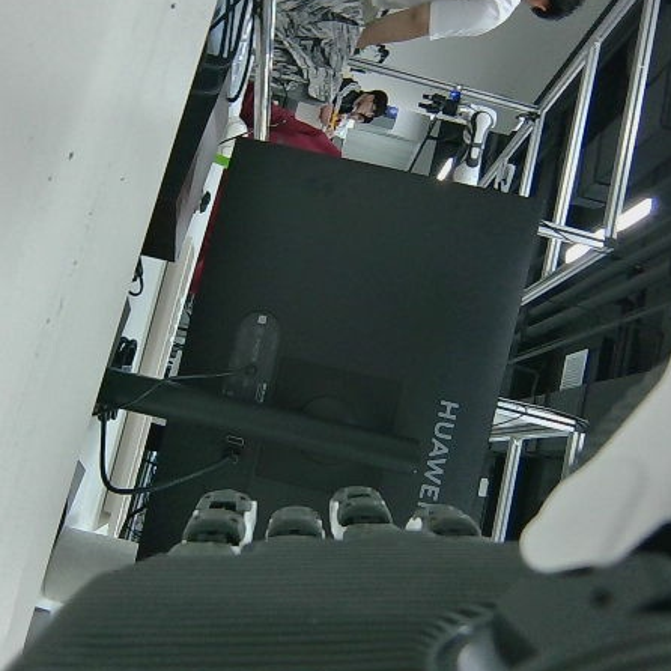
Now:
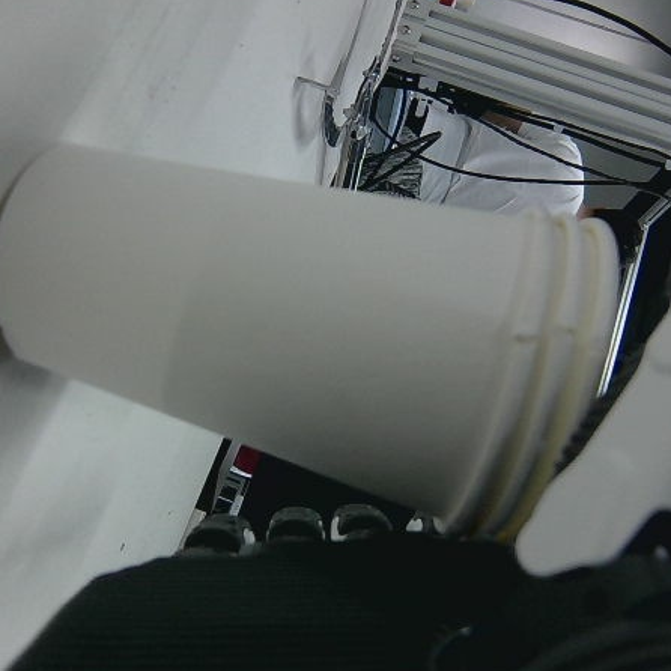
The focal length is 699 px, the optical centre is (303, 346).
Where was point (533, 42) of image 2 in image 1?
out of view
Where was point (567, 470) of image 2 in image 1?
on the gripper
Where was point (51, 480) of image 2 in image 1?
out of view
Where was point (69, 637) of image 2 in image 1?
on the gripper
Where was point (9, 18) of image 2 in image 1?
out of view
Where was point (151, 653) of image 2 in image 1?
on the gripper
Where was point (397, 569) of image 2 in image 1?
on the gripper
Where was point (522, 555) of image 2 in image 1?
on the gripper
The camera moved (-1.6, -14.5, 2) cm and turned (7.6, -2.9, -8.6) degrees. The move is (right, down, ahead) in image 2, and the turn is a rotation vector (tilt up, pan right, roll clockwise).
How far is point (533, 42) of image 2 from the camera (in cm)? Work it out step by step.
Match in image 1: out of view, so can't triangulate
Estimated depth ≈ 66.8 cm
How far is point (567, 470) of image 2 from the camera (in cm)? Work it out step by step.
Match in image 1: it moves with the camera, so can't triangulate
Estimated depth ≈ 8.8 cm
